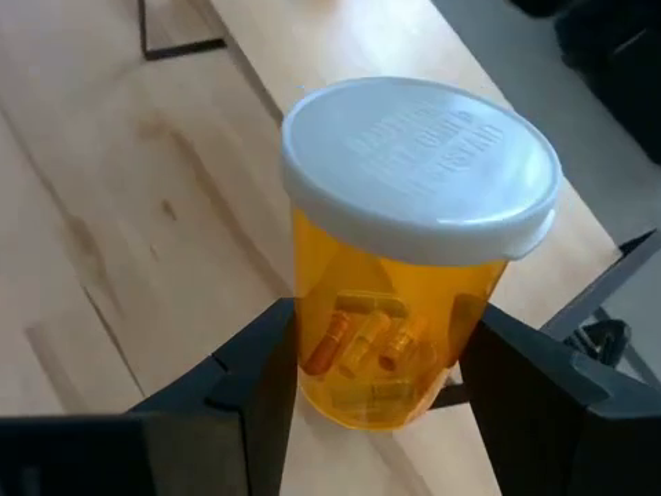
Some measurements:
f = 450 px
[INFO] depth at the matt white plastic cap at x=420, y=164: 6.6 cm
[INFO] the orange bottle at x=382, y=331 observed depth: 7.6 cm
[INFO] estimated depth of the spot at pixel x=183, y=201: 38.6 cm
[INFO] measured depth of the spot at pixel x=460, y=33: 211.7 cm
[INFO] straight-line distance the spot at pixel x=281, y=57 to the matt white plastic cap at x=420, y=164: 25.9 cm
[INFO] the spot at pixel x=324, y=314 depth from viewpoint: 7.9 cm
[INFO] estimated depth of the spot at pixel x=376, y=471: 34.9 cm
